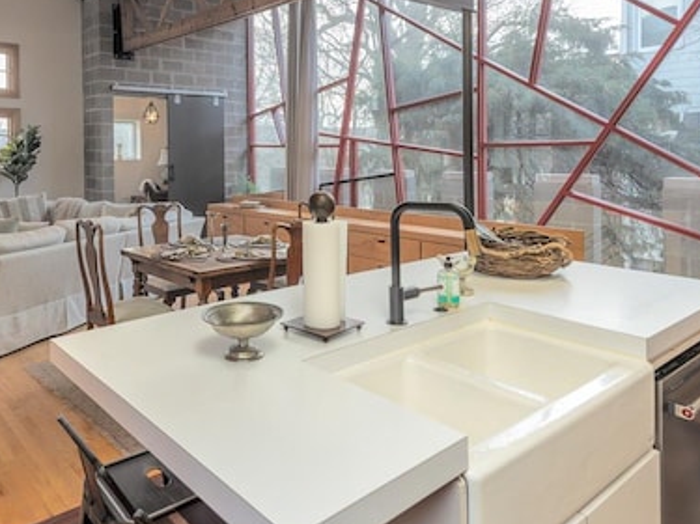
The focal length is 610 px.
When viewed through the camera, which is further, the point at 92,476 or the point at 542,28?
the point at 542,28

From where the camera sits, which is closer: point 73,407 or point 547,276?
point 547,276

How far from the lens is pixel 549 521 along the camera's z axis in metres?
1.15

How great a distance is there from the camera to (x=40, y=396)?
3286 millimetres

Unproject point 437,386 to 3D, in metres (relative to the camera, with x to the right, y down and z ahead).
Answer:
(0.20, 0.30, 1.53)

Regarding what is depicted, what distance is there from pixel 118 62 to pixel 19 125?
1.53m

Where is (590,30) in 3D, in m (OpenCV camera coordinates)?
(2.07, -2.02, 5.46)

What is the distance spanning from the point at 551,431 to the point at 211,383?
62cm

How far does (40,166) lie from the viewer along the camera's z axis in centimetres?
762

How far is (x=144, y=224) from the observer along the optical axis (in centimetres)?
538

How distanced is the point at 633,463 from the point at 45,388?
10.1ft

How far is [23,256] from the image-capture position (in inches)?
152

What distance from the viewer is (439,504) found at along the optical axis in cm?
99

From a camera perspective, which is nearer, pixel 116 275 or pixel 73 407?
pixel 73 407

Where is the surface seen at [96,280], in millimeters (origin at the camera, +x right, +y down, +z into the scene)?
(-1390, 103, 3209)

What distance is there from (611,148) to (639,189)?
1.38 feet

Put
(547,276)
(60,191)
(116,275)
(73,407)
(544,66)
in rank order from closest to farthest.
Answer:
(547,276) → (73,407) → (116,275) → (544,66) → (60,191)

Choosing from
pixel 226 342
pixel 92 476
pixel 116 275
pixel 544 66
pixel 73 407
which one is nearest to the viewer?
pixel 92 476

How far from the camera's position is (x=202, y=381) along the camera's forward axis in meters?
1.20

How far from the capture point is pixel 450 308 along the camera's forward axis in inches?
69.0

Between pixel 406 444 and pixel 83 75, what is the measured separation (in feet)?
27.2

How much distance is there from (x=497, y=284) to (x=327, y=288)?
826 millimetres

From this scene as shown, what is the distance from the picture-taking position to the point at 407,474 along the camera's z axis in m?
0.90
